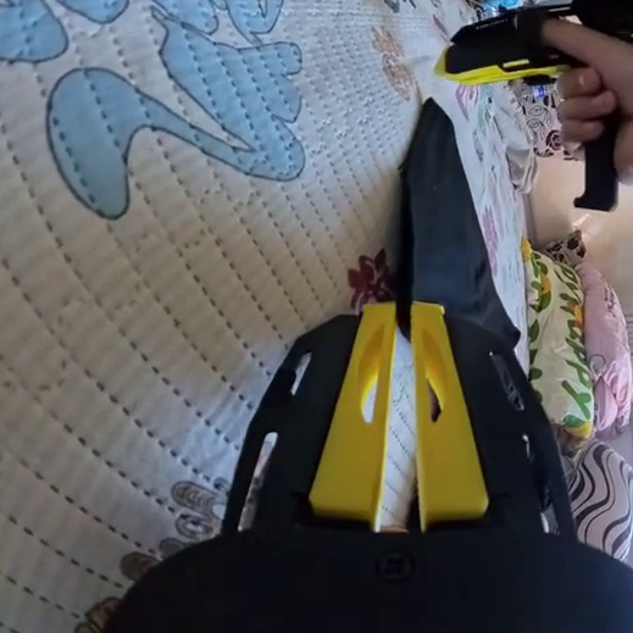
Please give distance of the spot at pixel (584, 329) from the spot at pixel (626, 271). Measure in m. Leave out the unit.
1.30
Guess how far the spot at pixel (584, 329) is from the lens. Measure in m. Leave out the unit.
1.56
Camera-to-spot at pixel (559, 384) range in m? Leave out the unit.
1.34
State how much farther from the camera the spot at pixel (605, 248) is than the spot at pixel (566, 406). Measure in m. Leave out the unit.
0.81
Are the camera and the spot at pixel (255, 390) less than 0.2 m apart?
yes
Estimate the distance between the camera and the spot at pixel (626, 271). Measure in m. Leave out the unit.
2.10
